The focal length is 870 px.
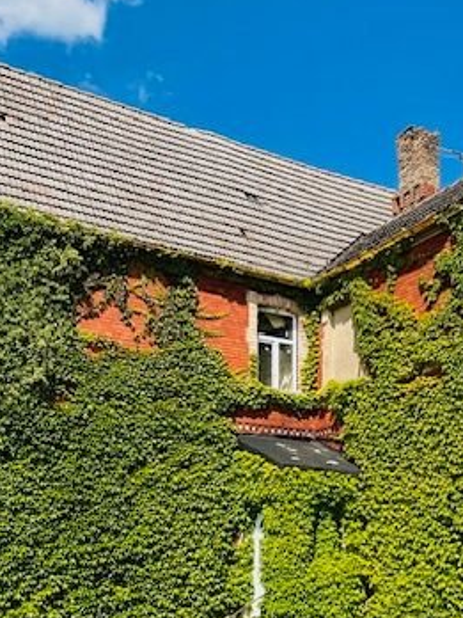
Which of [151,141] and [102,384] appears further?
[151,141]

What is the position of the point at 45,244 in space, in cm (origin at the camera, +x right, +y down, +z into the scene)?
(-329, -112, 1586)

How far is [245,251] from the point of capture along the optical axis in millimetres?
18615

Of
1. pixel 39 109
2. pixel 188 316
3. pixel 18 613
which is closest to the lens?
pixel 18 613

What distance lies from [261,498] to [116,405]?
3.06 m

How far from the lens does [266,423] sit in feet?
54.7

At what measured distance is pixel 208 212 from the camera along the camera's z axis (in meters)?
19.4

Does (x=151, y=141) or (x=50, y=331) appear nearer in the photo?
(x=50, y=331)

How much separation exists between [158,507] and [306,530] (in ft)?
8.83

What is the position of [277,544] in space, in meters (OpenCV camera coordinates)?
(0.81, 4.16, 15.02)

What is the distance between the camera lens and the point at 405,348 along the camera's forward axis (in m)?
15.6

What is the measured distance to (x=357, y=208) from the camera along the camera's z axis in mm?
22924

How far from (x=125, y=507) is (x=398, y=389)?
5.29m

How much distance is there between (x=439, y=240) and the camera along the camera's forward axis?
52.3 feet

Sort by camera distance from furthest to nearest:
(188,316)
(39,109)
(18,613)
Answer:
(39,109) → (188,316) → (18,613)

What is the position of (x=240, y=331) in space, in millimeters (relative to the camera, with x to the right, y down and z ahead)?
(181, 450, 17384)

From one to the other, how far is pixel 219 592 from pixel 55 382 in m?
4.60

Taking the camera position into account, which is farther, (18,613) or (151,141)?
(151,141)

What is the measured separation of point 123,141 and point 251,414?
7526 mm

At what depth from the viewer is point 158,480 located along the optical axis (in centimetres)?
1512

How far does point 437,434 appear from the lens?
14.3m

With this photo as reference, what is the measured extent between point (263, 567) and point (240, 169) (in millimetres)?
10611

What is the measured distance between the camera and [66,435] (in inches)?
580
